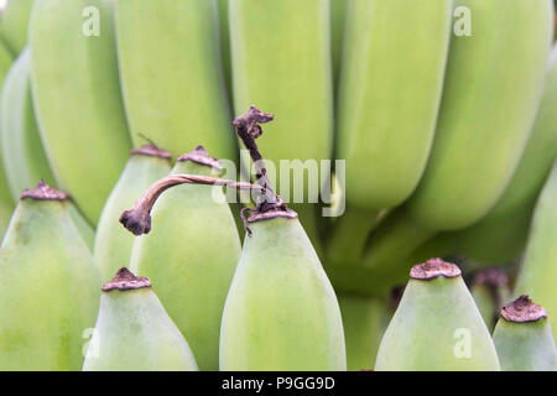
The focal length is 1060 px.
Along the camera's viewing axis, the green banana near (192, 256) is fifteen inches out.
The picture puts the brown withered tip near (435, 270) at a depth of thirteen inches.
